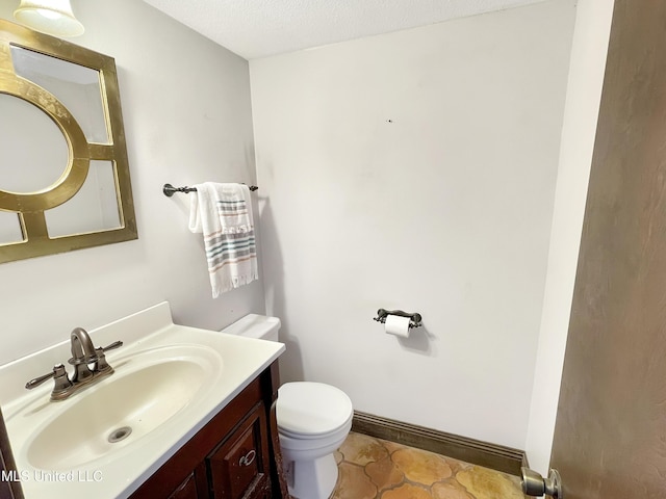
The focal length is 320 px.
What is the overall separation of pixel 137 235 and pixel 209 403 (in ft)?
2.43

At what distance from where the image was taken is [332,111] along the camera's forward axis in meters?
1.62

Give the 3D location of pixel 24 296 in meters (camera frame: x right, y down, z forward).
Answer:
(-0.90, 0.14, 0.94)

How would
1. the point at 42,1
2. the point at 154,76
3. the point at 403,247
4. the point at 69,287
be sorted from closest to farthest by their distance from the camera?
the point at 42,1
the point at 69,287
the point at 154,76
the point at 403,247

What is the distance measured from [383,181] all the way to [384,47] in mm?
609

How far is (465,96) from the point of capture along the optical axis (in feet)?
4.59

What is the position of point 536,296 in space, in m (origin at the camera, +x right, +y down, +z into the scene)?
(0.91, 0.21, 1.44)

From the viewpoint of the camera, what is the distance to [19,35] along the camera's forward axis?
877mm

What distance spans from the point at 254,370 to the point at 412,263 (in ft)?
3.08

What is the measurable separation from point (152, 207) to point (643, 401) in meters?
1.48

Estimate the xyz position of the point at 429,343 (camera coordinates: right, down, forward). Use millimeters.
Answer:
(502, 491, 1674)

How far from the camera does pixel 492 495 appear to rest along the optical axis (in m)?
1.53

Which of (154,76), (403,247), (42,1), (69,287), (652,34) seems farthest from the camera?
(403,247)

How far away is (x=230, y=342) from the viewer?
1202mm

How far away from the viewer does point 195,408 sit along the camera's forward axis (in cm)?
85

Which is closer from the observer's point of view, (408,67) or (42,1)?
(42,1)

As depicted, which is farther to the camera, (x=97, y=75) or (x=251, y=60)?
(x=251, y=60)

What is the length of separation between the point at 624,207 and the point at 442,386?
1.46 metres

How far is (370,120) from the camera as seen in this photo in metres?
1.56

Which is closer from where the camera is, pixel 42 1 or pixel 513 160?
pixel 42 1

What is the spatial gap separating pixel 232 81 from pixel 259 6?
1.55 ft

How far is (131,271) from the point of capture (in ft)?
4.04

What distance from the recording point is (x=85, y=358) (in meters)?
0.95
